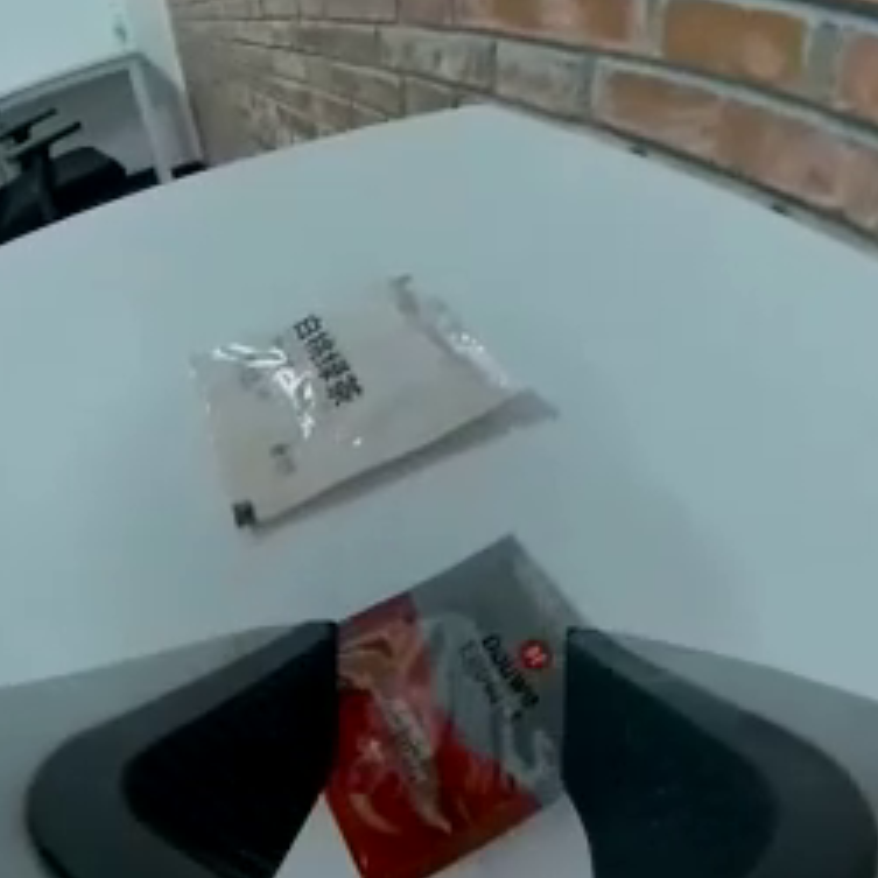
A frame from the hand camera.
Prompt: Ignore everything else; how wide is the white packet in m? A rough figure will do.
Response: 0.09

